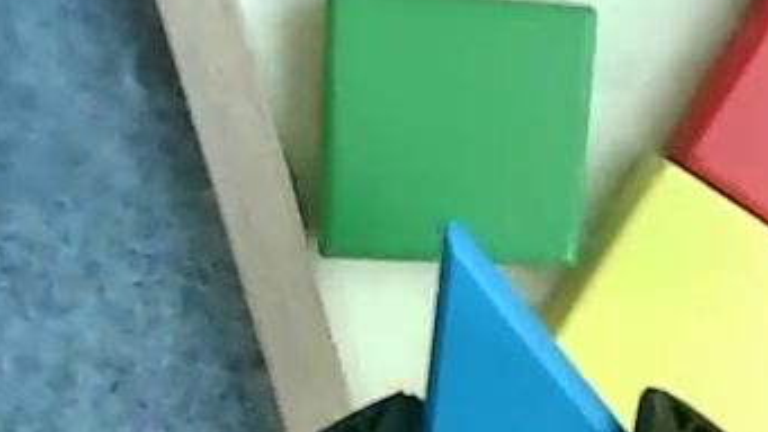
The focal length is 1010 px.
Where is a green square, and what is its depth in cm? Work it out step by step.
Location: (458, 97)
Opposite edges: (323, 120), (586, 134)
Span in the image = √((586 - 323)² + (134 - 120)²) = 263 px
Physical span ≈ 3.5 cm
Distance = focal length · physical span / span in the image = 1010 · 3.5 / 263 = 13.4 cm
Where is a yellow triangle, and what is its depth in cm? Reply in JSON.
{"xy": [697, 302], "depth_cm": 14.5}
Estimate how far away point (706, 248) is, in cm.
14.4
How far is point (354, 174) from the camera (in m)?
0.132
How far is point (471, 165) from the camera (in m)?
0.134
